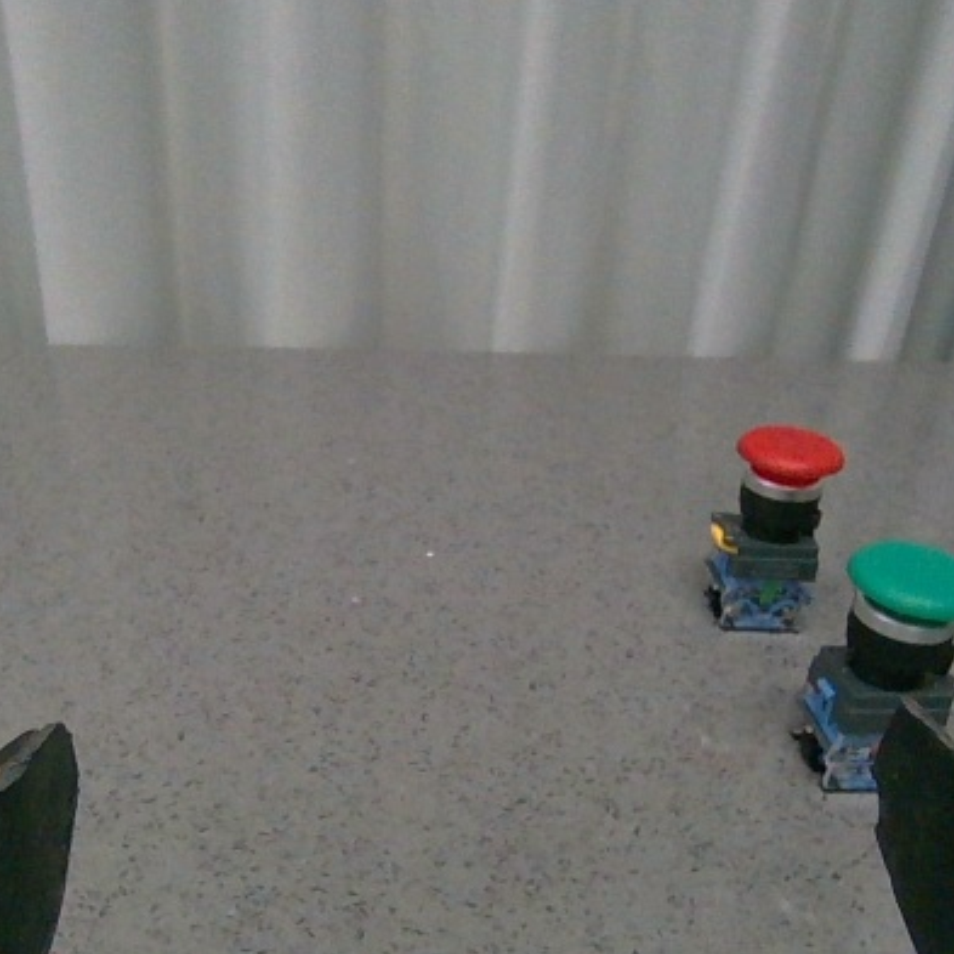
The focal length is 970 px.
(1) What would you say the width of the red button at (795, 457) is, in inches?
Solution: 1.4 in.
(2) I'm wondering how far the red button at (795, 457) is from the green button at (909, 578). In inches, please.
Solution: 3.2 in.
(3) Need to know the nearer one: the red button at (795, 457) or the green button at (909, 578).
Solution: The green button.
